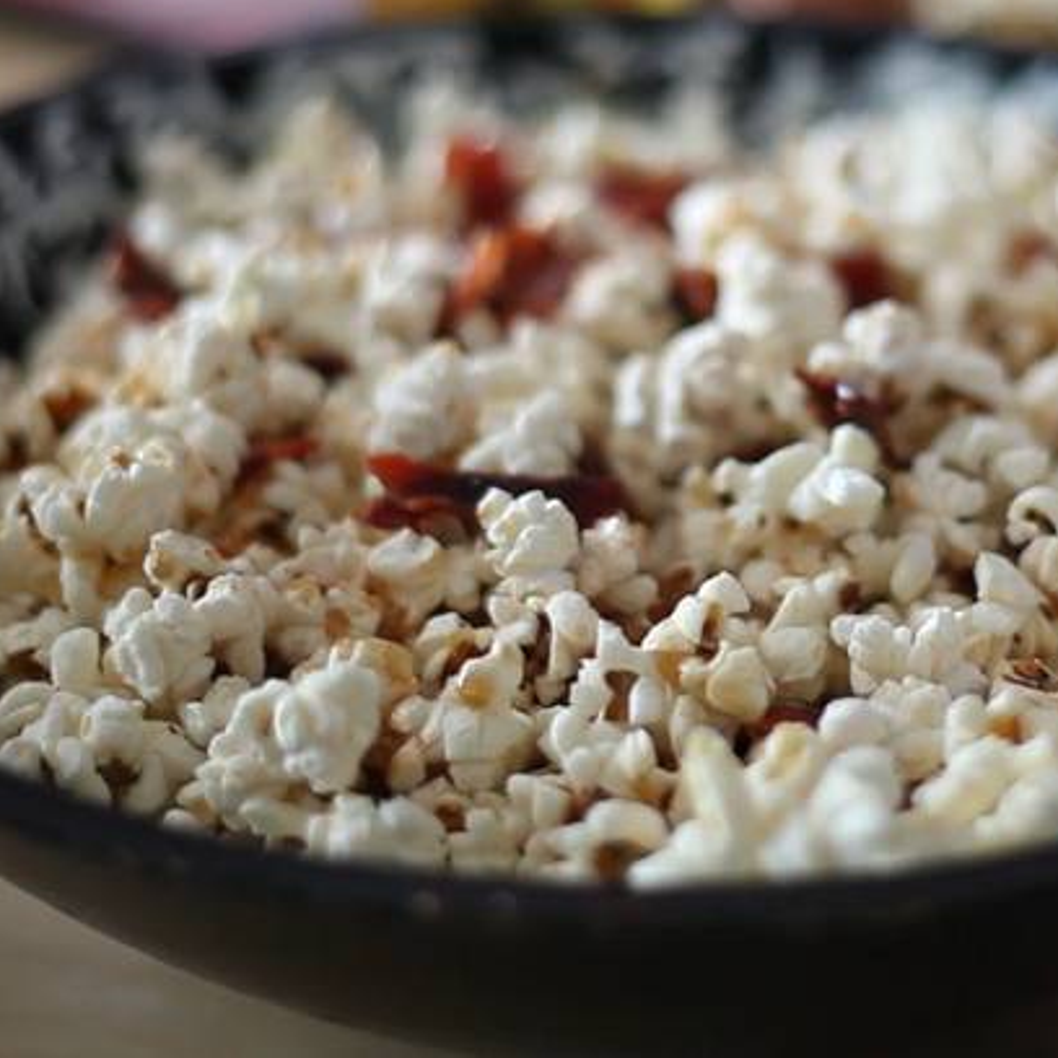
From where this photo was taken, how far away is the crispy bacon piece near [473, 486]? 58.5 centimetres
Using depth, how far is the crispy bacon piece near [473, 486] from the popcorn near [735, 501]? 4.3 centimetres
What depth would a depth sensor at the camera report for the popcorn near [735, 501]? 59.3 centimetres
